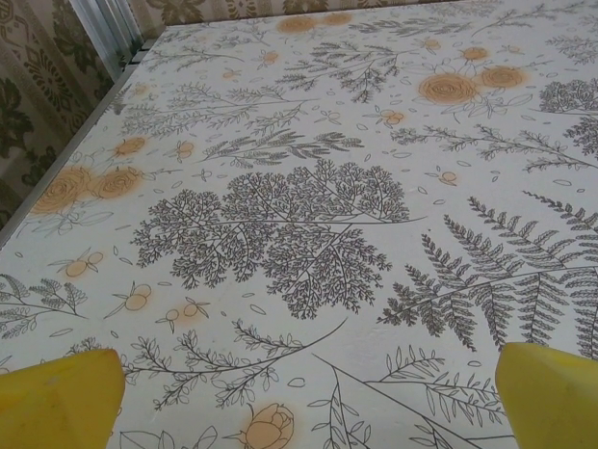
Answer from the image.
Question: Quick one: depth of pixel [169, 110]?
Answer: around 0.304 m

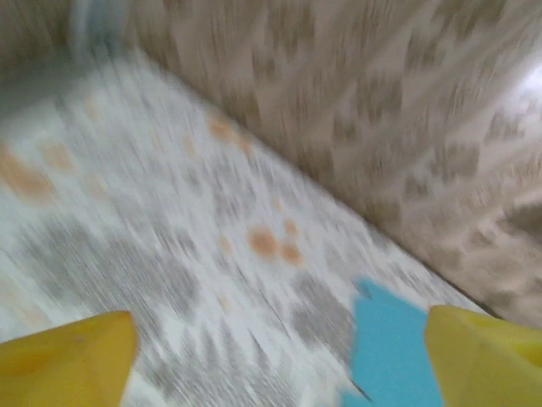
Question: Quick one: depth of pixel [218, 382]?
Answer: around 0.292 m

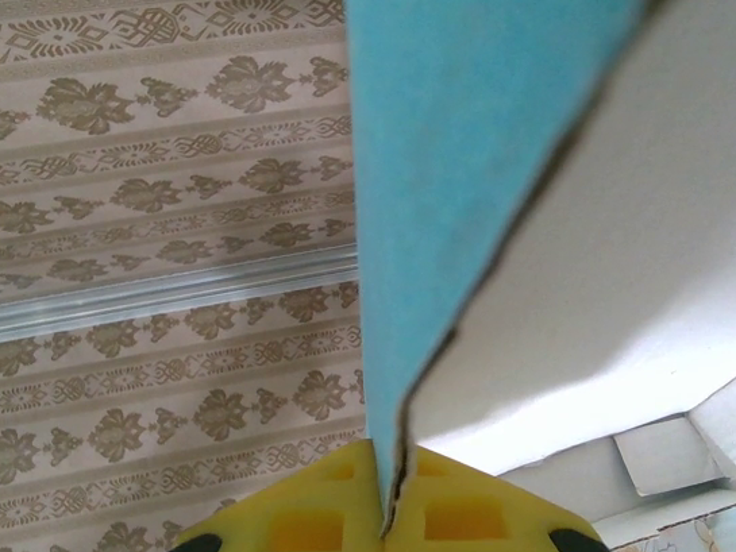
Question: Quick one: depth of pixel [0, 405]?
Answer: around 0.704 m

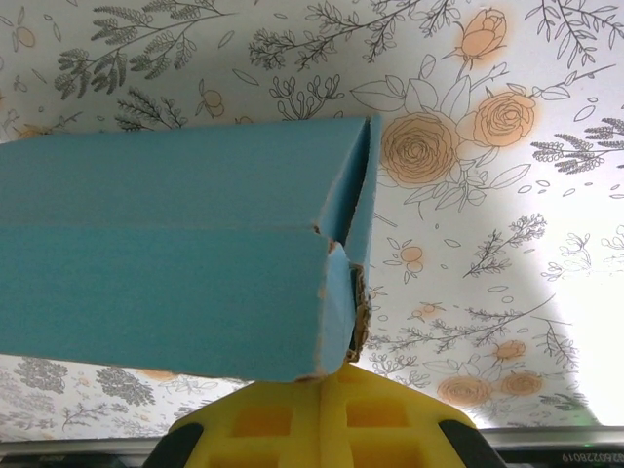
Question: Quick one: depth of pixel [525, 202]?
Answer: around 0.199 m

